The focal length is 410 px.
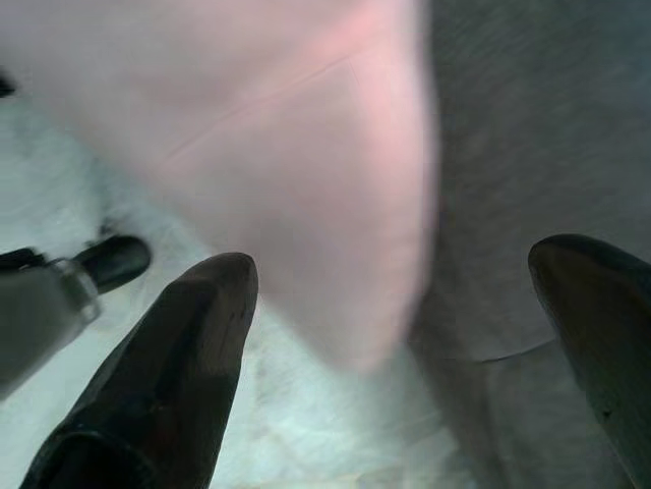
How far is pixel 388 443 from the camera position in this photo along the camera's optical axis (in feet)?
2.793

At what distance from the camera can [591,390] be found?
3.23 inches

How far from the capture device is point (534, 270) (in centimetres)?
10.0

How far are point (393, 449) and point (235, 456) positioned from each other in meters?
0.332

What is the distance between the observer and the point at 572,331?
0.286ft

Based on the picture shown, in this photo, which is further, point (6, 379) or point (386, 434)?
point (386, 434)

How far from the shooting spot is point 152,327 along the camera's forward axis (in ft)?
0.211

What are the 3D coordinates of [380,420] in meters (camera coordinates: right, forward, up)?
(0.113, 0.835, -0.385)

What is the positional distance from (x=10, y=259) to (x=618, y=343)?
40.3 centimetres

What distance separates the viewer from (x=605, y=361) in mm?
77

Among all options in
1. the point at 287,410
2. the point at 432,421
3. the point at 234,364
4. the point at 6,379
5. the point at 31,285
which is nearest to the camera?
the point at 234,364

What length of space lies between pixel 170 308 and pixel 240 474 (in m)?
0.822

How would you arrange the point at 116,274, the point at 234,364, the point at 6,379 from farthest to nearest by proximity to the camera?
the point at 116,274
the point at 6,379
the point at 234,364

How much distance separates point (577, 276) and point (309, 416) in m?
0.776

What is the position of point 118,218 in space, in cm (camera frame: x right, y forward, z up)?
(-32.8, 64.4, 2.2)

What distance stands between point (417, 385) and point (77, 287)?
2.277 feet

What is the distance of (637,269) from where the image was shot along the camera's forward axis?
0.073m

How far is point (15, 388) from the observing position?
267 millimetres

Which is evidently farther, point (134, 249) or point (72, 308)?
point (134, 249)

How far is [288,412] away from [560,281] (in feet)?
2.477

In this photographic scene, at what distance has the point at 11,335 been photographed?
0.274 m

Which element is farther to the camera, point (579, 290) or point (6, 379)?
point (6, 379)

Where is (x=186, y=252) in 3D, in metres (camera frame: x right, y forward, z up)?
(-0.222, 0.652, -0.031)
